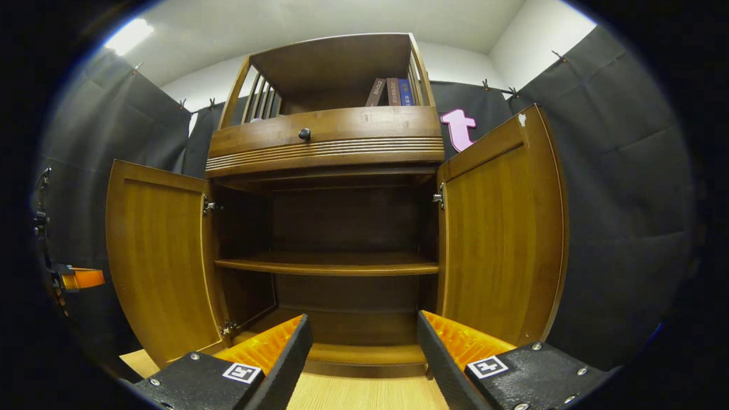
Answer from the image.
From the camera, how far is the surface at (316, 202) in centimetres? Round it.
84 cm.
Camera distance of the surface at (493, 97) in centimetres? Round it.
107 cm.
What is the distance between the camera and the surface at (286, 219) in centimetres? Round it.
84 cm.
How far apart, point to point, are the surface at (325, 72) and the surface at (520, 179) in centimetres? Round it.
89 cm.
If I'm looking through this camera, how far away is the surface at (428, 247) in centimetres? Round it.
62 cm.
Which has more distance from the camera: the surface at (520, 179) or the surface at (337, 231)?
The surface at (337, 231).
Depth reading at the surface at (325, 72) in centimetres? Round it.
77 cm.
